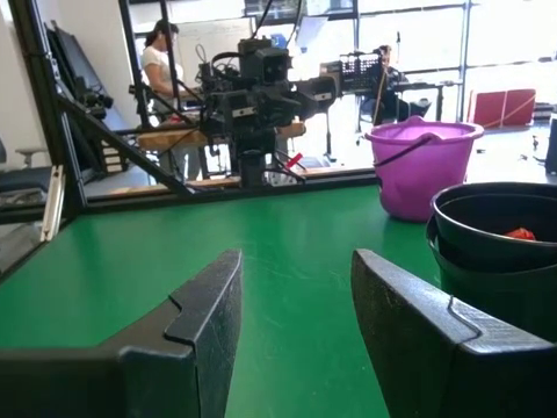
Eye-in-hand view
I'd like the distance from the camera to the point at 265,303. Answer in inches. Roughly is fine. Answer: 16 in
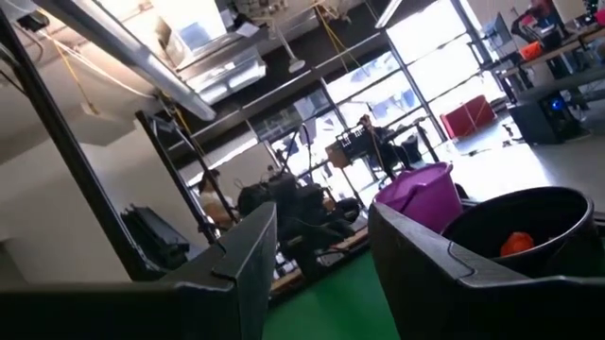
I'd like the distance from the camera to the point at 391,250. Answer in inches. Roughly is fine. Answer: 3 in
